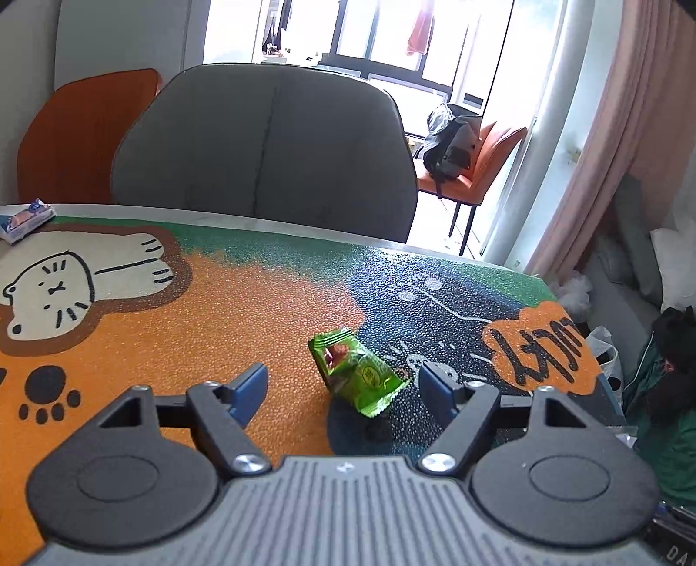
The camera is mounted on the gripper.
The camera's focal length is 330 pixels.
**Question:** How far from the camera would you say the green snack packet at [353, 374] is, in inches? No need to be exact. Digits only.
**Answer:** 5

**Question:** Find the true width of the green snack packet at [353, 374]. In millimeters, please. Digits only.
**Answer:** 25

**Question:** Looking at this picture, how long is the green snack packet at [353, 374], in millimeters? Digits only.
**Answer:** 45

